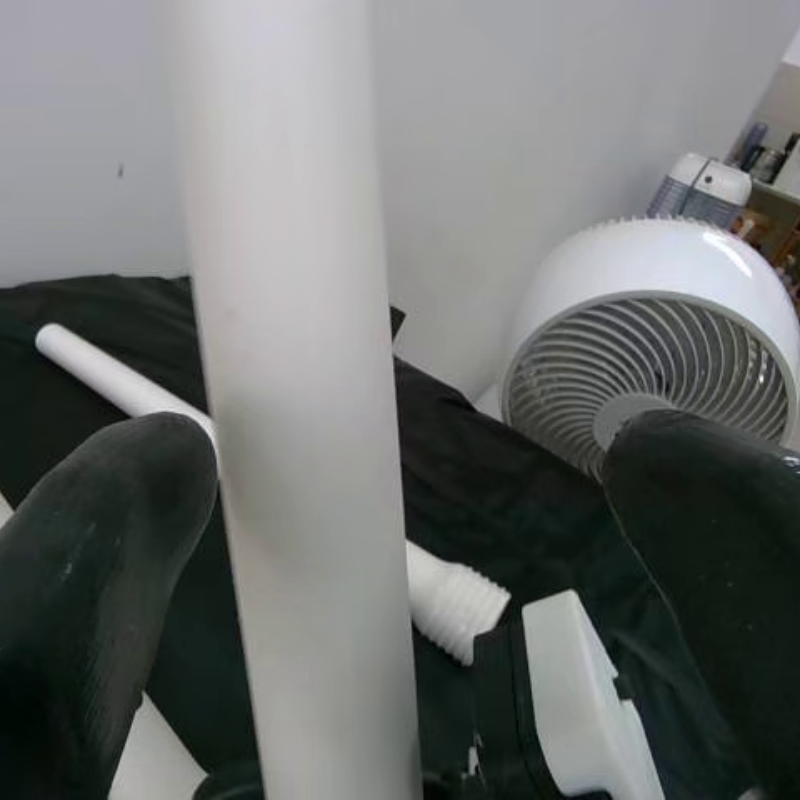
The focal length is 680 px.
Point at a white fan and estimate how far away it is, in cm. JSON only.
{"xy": [645, 315], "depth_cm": 58.5}
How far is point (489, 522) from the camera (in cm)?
57.5
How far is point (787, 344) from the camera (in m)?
0.612
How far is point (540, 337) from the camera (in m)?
0.597
